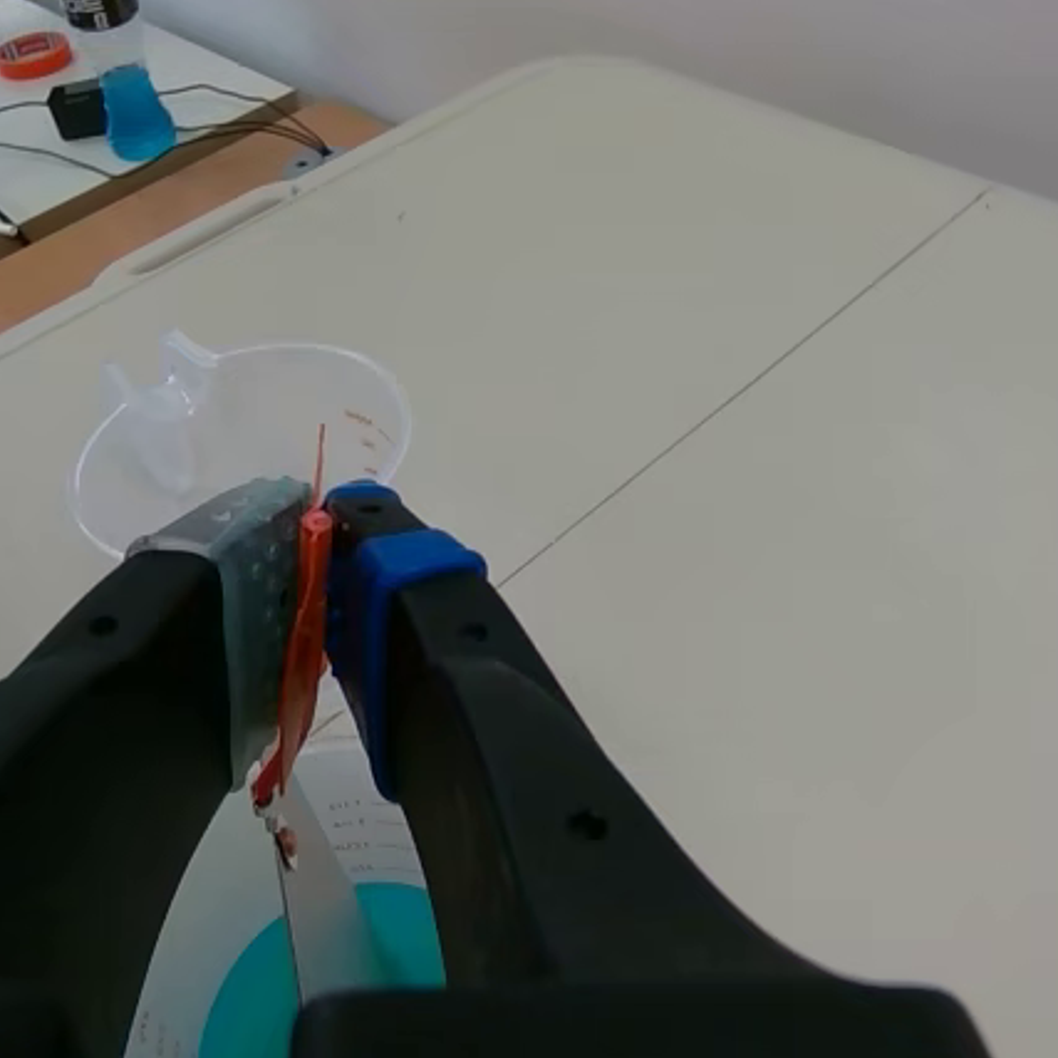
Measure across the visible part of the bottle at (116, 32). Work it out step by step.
True size ~ 6.6 cm
Opposite edges: (76, 44), (140, 26)
Size in the image = sqrt((140 - 76)**2 + (44 - 26)**2) = 66 px
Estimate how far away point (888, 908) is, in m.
0.25
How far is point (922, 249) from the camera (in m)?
0.43
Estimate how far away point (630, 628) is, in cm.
31.8
